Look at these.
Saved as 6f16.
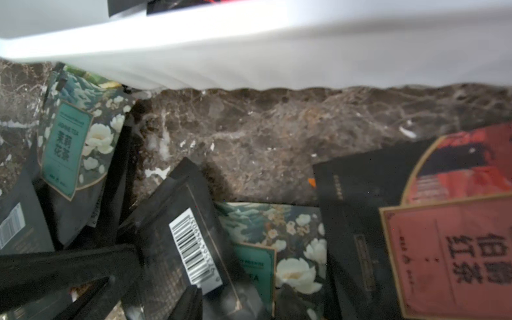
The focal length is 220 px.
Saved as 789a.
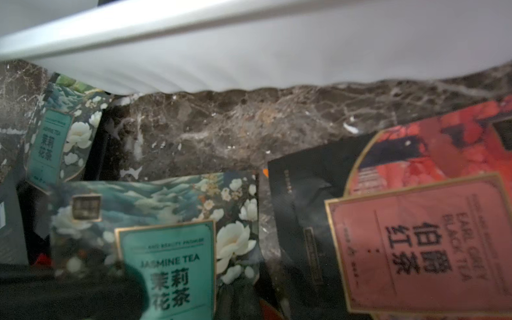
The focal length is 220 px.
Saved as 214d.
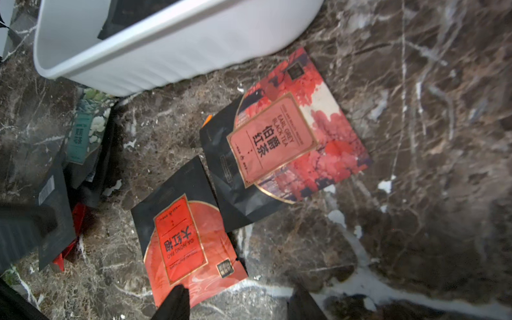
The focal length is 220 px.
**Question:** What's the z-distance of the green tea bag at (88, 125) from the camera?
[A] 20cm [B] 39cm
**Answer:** A

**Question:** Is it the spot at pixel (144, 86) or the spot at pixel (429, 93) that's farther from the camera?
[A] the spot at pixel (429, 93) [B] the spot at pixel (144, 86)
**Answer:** B

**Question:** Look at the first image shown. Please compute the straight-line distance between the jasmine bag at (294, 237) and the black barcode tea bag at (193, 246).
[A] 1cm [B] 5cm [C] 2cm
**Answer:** B

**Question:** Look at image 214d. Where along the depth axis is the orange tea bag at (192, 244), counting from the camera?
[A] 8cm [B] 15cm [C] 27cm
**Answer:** B

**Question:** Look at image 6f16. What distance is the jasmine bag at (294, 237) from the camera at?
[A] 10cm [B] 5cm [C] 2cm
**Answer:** A

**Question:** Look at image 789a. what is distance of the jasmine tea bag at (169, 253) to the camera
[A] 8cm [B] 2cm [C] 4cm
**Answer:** A

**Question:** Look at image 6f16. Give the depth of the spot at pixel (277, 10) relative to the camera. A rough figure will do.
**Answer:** 4cm

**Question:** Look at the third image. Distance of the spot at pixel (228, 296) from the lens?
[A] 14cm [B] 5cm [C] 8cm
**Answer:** A

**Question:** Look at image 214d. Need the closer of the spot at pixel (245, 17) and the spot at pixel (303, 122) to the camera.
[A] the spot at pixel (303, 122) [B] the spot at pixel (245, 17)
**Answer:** B

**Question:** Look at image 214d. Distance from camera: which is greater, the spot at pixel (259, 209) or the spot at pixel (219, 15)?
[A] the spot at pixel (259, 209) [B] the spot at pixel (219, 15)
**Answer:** A

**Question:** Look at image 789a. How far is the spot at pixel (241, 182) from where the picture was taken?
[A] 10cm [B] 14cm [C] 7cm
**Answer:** A

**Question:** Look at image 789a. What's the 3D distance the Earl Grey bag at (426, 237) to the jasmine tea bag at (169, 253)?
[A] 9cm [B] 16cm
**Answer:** A

